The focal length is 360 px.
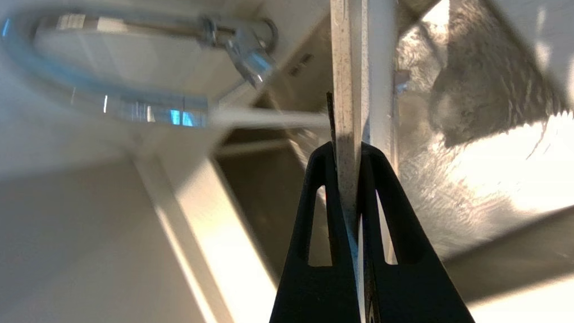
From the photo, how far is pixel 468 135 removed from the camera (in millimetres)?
387

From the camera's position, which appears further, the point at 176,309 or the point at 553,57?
the point at 176,309

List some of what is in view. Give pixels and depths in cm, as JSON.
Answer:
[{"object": "faucet", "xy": [92, 92], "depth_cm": 31.5}]

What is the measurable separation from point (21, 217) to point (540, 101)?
840mm

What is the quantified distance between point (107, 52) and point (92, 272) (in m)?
0.427

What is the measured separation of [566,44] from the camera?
31.1cm

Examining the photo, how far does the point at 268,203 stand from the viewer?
774 millimetres

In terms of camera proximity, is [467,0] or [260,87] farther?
[260,87]

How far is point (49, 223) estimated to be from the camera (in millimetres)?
716

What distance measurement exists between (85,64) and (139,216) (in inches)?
15.27

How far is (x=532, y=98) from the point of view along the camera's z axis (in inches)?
13.32

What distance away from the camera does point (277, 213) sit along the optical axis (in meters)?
0.773

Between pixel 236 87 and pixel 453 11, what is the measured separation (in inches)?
15.52

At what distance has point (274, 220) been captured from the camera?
0.760 metres

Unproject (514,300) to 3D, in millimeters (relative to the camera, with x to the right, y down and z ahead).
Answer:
(234, 143, 350)

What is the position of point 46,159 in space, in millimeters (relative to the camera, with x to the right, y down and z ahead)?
(-442, -3, 690)

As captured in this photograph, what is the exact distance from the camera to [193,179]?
0.822 metres

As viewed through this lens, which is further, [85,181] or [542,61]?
[85,181]
